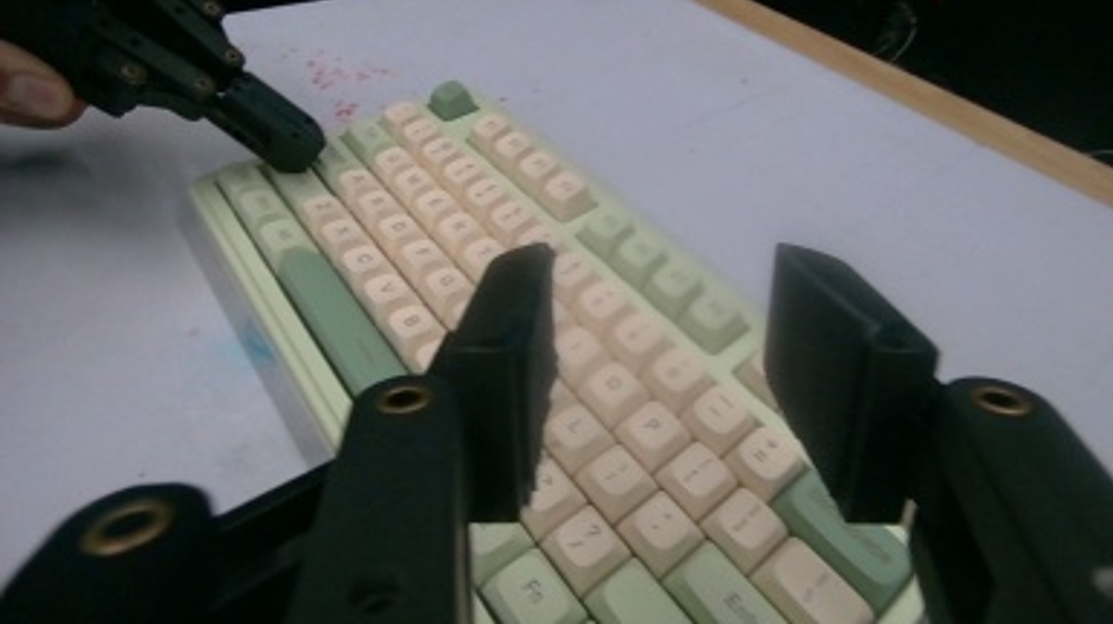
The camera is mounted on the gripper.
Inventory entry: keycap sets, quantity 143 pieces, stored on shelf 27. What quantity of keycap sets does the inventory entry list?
143 pieces
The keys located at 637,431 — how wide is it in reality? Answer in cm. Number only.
1.7
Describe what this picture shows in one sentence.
A cream and green computer keyboard lies on a pale surface, with black gripper jaws in the foreground and another black gripper reaching in at the upper left.
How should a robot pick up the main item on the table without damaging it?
Grip it by the case edges, not the keycaps
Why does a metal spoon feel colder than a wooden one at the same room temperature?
Metal conducts heat away from your hand faster than wood does.
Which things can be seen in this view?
Keyboard, black grippers, fingertip, pale tabletop
